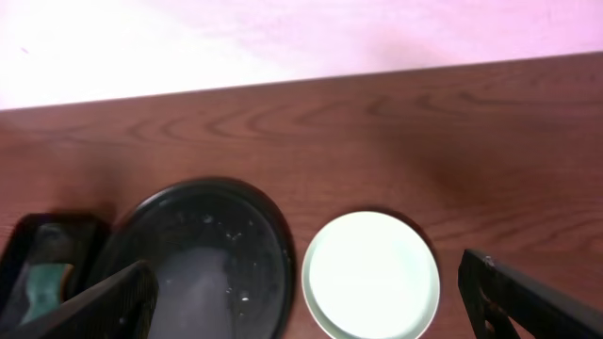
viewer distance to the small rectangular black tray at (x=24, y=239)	58.5 centimeters.
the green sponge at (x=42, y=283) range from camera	52.7 centimeters.
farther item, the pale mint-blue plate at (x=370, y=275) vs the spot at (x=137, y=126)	The spot at (x=137, y=126).
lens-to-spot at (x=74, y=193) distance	64.7 centimeters.
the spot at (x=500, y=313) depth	8.0 centimeters.
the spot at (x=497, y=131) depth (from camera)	50.8 centimeters.
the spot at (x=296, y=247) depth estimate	49.2 centimeters.
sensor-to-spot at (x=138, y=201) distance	60.1 centimeters.
